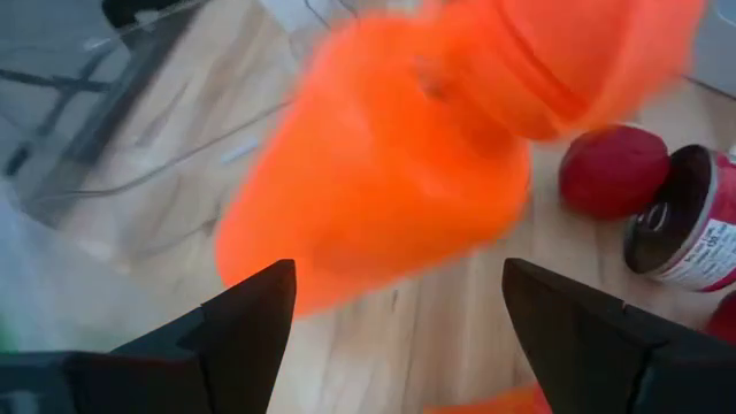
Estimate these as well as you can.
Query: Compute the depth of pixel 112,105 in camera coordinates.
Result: The depth is 38.3 cm.
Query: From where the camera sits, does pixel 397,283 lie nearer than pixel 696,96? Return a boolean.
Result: true
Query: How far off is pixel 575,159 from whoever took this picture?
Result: That's 25.6 cm.
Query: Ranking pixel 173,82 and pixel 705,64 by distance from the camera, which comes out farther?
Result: Pixel 173,82 is deeper.
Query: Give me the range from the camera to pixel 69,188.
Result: Pixel 69,188 sits about 34.4 cm away.
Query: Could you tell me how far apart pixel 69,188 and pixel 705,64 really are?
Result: Around 57.5 cm, point to point.
